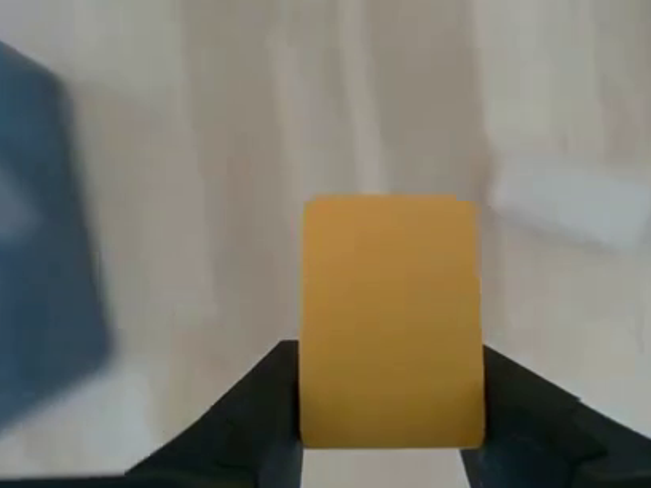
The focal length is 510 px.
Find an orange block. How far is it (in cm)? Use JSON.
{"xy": [390, 324], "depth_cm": 8.7}
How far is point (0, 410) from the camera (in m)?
0.268
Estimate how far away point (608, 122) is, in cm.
21.2
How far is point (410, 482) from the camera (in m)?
0.245
